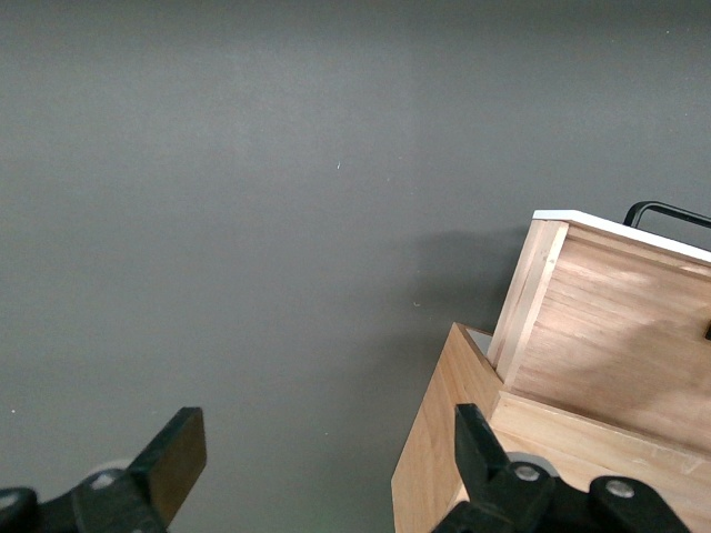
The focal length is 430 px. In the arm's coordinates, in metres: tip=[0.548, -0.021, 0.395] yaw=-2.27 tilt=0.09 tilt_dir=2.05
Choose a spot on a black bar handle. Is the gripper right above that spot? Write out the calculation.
Black bar handle: pixel (668, 210)
Spot straight below the gripper: (361, 266)
Gap right in the picture ≈ 0.288 m
Gap up in the picture ≈ 0.074 m
Picture right, in the arm's axes = (cos(yaw), sin(yaw)) = (cos(-2.27), sin(-2.27)) = (-0.644, -0.765)
Picture up, in the arm's axes = (-sin(yaw), cos(yaw)) = (0.765, -0.644)
Move = gap right * picture right + gap up * picture up = 0.288 * (-0.644, -0.765) + 0.074 * (0.765, -0.644) = (-0.129, -0.268) m
Target = tip + move = (0.548, -0.021) + (-0.129, -0.268) = (0.419, -0.289) m
Length of the move = sqrt((-0.129)^2 + (-0.268)^2) = 0.297 m
Lined up (within 0.02 m)? 0.297 >= 0.02, so no
